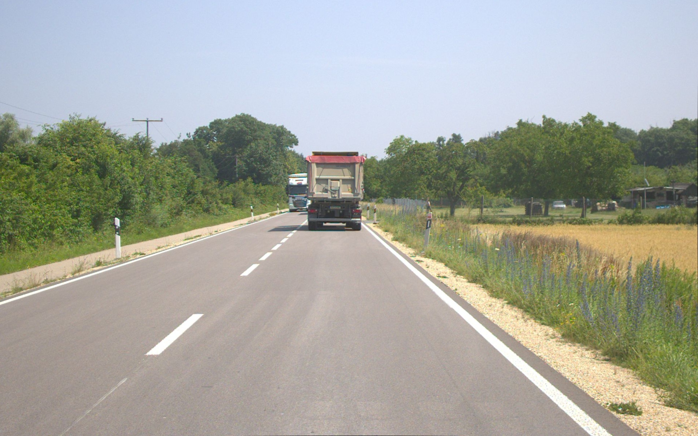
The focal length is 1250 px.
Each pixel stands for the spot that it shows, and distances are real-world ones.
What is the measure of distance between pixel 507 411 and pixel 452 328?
558 cm

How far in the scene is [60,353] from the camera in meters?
12.6

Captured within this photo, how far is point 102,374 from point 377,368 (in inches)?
95.4

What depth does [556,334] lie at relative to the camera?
584 inches

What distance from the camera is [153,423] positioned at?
8.32 m

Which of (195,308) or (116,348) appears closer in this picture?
(116,348)

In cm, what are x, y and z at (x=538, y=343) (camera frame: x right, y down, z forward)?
(209, 141, 1362)

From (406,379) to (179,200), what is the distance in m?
61.3

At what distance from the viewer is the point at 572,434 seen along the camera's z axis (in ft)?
26.8

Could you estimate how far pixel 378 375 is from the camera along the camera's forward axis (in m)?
10.7

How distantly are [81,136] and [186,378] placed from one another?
60.3m

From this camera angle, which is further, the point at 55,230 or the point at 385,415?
the point at 55,230

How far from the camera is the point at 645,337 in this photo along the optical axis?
39.5 ft

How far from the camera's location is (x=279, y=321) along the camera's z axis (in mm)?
15236

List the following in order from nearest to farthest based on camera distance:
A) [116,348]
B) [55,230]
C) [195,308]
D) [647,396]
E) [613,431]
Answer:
[613,431]
[647,396]
[116,348]
[195,308]
[55,230]

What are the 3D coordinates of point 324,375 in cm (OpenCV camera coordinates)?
(-19, 138, 1063)

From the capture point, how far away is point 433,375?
10.8 m

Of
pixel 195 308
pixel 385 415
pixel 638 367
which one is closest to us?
pixel 385 415

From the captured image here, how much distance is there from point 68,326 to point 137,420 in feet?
23.0

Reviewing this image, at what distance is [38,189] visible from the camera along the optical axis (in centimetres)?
3863

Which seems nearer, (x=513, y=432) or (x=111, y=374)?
(x=513, y=432)

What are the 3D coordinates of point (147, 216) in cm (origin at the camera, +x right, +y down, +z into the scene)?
(-965, 14, 6038)

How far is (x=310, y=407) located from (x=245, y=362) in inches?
99.1
